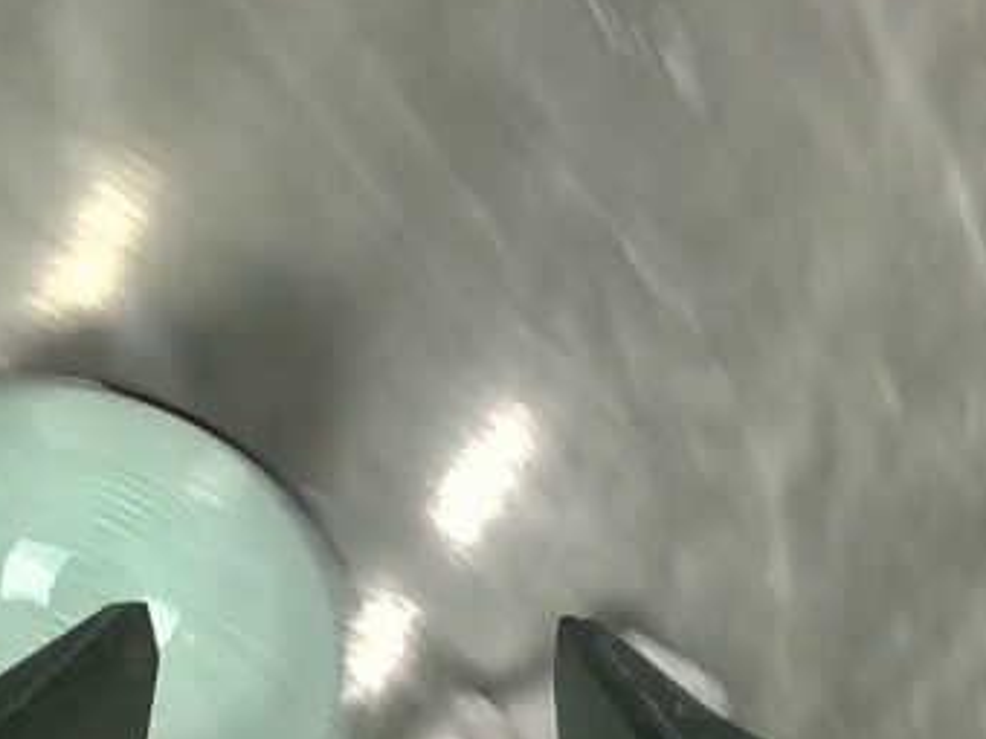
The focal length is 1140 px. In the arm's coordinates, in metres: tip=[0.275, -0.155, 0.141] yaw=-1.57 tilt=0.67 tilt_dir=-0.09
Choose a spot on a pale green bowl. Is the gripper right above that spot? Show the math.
Pale green bowl: pixel (1, 511)
Going straight down, the gripper lands at: (338, 464)
Error right in the picture ≈ -0.070 m
Error up in the picture ≈ -0.003 m
Picture right, in the arm's axes = (cos(yaw), sin(yaw)) = (cos(-1.57), sin(-1.57)) = (0.001, -1.000)
Picture up, in the arm's axes = (-sin(yaw), cos(yaw)) = (1.000, 0.001)
Move = error right × picture right + error up × picture up = -0.070 × (0.001, -1.000) + (-0.003) × (1.000, 0.001) = (-0.003, 0.070) m
Target = tip + move = (0.275, -0.155) + (-0.003, 0.070) = (0.272, -0.085) m
Length of the move = √((-0.003)² + 0.070²) = 0.070 m
Lined up (within 0.02 m)? 0.070 ≥ 0.02, so no
